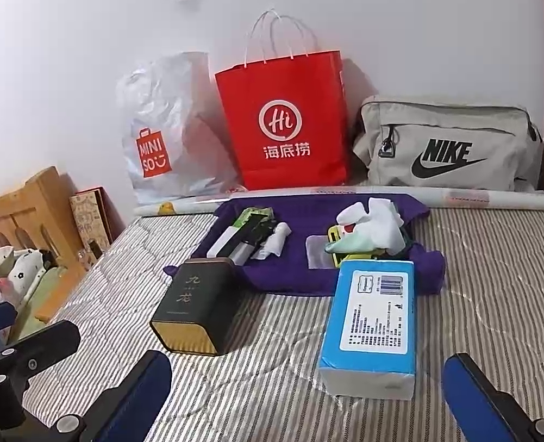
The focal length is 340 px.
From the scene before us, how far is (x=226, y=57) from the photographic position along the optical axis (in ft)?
2.315

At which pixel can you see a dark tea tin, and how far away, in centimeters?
[195,306], 38.0 centimeters

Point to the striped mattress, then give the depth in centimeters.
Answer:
(507,304), 34.7 centimeters

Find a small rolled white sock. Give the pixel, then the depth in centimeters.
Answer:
[275, 241], 53.0 centimeters

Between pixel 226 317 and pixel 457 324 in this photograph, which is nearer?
pixel 457 324

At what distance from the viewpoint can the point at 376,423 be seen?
271 mm

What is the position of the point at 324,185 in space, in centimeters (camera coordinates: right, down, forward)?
(10.8, -7.4, 68.6)

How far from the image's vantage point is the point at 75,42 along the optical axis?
29.56 inches

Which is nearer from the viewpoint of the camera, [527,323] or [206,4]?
[527,323]

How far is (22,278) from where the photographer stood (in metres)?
1.065

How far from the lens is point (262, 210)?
604 millimetres

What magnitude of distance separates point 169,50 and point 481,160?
0.730 meters

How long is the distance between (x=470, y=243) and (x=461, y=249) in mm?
23

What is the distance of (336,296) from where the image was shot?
35.6cm

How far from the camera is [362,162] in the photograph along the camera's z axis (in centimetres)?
69.3

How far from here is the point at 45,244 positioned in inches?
44.97

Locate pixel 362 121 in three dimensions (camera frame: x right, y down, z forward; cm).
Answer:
(18.1, -20.8, 65.1)

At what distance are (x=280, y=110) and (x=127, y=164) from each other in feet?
1.262

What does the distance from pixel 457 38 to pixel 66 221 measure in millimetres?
1256

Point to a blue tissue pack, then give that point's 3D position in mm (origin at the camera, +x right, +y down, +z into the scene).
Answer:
[371,325], at (97, 102, 306)

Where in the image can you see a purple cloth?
[295, 266]

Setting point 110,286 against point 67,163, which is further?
point 67,163
